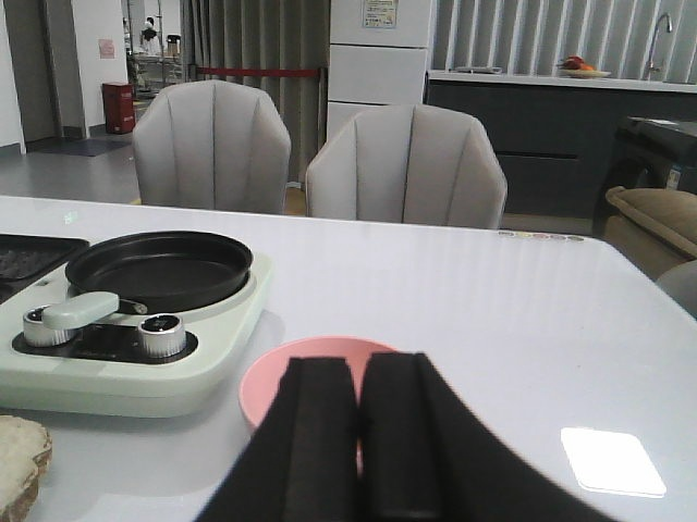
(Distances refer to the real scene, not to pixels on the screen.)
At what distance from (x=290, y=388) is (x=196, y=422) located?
342mm

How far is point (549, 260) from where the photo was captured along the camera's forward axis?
77.8 cm

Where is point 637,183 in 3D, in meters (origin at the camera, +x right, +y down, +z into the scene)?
(0.996, -0.223, 1.845)

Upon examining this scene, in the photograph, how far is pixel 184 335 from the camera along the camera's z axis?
393 millimetres

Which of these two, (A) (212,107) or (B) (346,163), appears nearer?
(B) (346,163)

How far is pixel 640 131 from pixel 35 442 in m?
2.047

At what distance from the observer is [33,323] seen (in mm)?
381

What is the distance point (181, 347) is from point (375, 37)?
2.910 meters

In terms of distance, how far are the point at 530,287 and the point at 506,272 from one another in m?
0.050

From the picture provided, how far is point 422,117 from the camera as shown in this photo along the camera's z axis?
1.340m

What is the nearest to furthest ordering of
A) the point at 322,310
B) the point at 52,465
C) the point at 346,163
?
the point at 52,465 < the point at 322,310 < the point at 346,163

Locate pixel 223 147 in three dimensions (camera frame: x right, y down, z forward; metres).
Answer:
(-0.400, -0.332, 1.763)

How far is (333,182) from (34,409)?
977mm

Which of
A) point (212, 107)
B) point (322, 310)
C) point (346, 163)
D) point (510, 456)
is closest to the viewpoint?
point (510, 456)

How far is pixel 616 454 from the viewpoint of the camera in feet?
1.301

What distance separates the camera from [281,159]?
168.9 cm

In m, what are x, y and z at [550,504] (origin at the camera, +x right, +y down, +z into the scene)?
(0.024, 0.031, 0.065)

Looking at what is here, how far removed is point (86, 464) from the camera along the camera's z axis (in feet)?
1.186

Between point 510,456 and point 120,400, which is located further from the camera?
point 120,400

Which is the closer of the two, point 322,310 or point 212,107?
point 322,310

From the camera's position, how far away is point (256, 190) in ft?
5.775

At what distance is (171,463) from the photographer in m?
0.366

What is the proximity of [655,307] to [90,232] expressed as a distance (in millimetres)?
769
